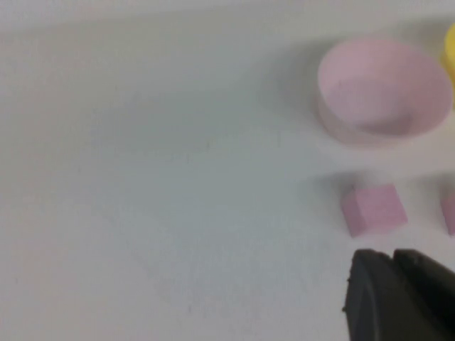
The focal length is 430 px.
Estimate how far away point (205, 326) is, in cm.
32.8
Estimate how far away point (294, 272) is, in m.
0.353
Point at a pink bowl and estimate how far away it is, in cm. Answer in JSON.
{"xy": [386, 94], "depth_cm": 43.8}
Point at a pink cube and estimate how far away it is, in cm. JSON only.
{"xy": [373, 209], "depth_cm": 36.1}
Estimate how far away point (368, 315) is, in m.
0.095
